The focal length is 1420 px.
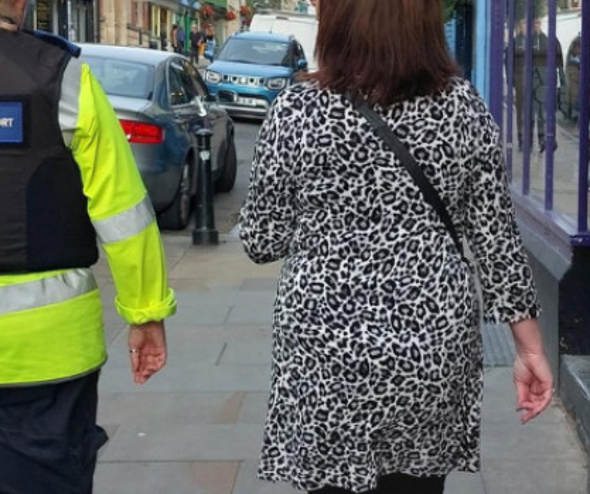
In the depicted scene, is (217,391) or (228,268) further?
(228,268)

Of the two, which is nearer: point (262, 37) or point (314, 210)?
point (314, 210)

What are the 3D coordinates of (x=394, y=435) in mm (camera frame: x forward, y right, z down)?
(2912, 202, 384)

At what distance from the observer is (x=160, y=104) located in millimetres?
11511

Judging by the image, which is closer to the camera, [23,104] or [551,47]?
[23,104]

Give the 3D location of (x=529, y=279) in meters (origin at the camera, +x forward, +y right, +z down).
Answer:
(3.05, 0.50, 0.07)

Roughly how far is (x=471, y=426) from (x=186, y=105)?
31.5ft

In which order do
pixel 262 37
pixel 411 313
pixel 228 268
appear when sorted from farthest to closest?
pixel 262 37
pixel 228 268
pixel 411 313

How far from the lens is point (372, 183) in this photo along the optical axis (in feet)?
9.46

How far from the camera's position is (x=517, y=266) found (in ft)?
9.85

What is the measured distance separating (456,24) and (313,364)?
15248mm

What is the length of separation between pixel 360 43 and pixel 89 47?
9788mm

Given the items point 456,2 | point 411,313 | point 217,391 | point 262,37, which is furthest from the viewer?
point 262,37

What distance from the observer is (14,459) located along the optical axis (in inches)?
118

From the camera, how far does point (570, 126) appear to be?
6583mm

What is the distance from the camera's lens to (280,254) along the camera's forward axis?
3.02m

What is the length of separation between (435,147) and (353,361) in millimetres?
464

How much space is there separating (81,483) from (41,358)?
31 centimetres

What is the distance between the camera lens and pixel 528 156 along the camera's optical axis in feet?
26.4

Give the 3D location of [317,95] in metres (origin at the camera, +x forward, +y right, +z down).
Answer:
(2.94, 0.05, -0.31)

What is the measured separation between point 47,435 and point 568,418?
332cm

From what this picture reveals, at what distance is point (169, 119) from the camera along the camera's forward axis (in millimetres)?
11405

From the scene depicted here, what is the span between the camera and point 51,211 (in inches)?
117
